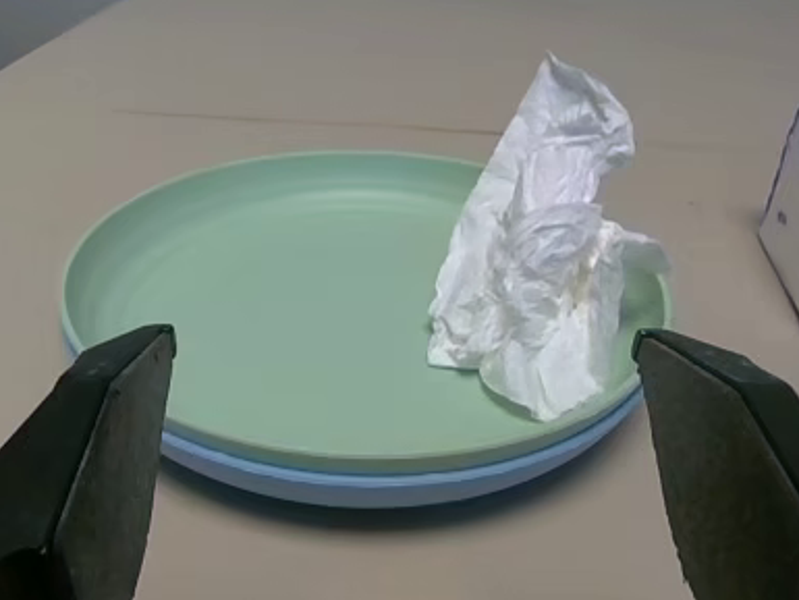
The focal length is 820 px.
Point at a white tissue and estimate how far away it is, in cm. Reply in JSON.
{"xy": [528, 293], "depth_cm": 23.9}
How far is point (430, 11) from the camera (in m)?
0.78
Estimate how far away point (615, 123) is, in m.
0.26
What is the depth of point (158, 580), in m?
0.20
